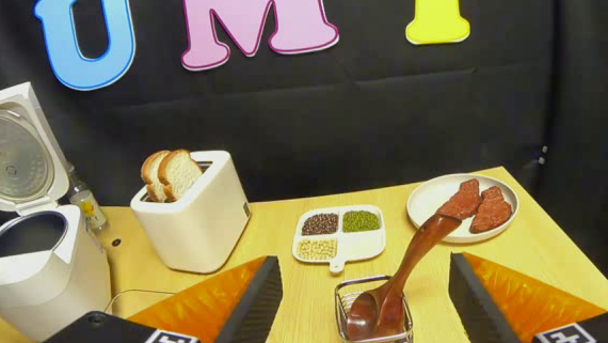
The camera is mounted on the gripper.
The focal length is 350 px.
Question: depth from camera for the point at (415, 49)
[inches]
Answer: 27.6

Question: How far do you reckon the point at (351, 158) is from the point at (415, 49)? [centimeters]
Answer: 33.4

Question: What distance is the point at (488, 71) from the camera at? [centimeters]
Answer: 72.8

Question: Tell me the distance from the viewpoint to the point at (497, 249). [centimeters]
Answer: 47.0

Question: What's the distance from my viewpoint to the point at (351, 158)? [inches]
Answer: 32.6

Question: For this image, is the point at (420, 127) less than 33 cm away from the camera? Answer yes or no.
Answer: no

